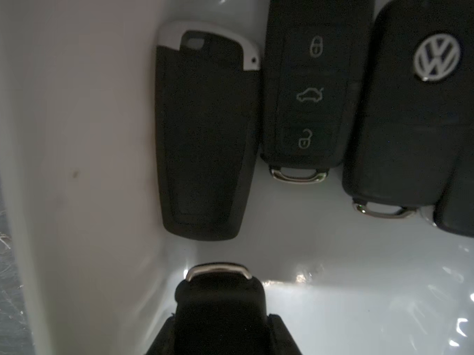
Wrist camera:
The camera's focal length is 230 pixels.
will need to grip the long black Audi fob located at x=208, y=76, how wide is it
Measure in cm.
3.8
